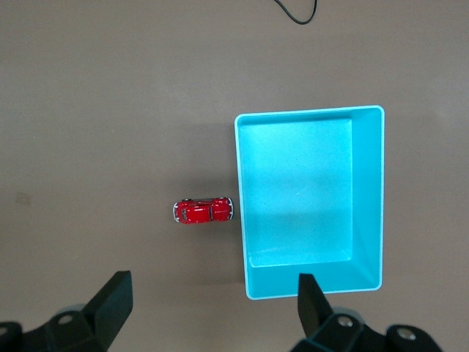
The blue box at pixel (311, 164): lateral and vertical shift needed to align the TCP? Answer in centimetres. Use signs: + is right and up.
(+16.4, +3.8)

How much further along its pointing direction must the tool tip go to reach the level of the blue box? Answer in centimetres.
40.1

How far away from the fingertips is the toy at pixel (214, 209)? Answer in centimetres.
37.7

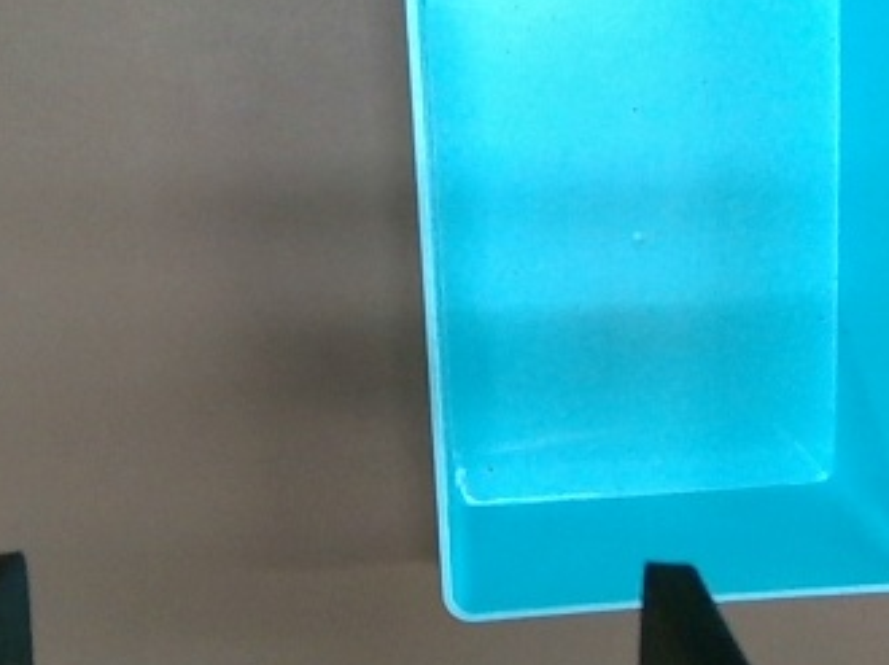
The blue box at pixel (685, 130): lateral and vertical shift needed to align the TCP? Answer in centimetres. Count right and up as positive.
(+16.0, +5.5)

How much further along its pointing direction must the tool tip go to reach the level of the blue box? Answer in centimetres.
40.1

